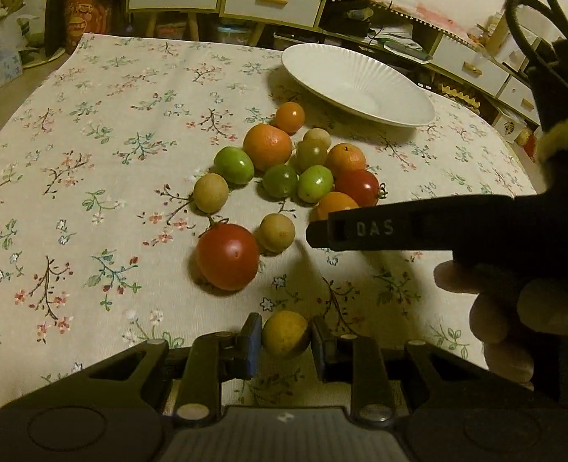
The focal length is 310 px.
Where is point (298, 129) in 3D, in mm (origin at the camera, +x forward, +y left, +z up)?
(304, -15, 103)

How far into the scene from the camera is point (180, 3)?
90.7 centimetres

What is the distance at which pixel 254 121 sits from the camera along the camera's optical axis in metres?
0.304

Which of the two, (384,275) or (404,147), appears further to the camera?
(404,147)

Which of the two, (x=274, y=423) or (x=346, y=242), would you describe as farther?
(x=346, y=242)

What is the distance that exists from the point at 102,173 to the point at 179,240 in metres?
0.098

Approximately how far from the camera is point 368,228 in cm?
12.2

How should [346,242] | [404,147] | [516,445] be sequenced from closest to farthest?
1. [516,445]
2. [346,242]
3. [404,147]

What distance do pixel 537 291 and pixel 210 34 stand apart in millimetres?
1391

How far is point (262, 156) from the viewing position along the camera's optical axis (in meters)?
0.242

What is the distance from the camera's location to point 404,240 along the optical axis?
4.39 inches

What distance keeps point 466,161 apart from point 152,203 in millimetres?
383

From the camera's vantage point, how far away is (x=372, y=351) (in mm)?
87

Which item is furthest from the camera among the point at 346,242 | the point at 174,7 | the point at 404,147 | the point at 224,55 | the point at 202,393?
the point at 174,7

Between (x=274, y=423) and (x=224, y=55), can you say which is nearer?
(x=274, y=423)

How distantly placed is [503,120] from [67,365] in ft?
6.265

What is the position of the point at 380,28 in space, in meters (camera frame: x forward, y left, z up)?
(1.089, -0.414, 0.881)

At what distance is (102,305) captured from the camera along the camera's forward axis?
0.163 metres

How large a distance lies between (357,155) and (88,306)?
241 mm

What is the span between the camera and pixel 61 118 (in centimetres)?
25.3

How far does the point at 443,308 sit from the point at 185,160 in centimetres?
24.3

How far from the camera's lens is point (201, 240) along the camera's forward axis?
0.588 ft

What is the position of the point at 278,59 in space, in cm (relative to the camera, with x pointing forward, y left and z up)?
(41.3, 0.8, 25.6)
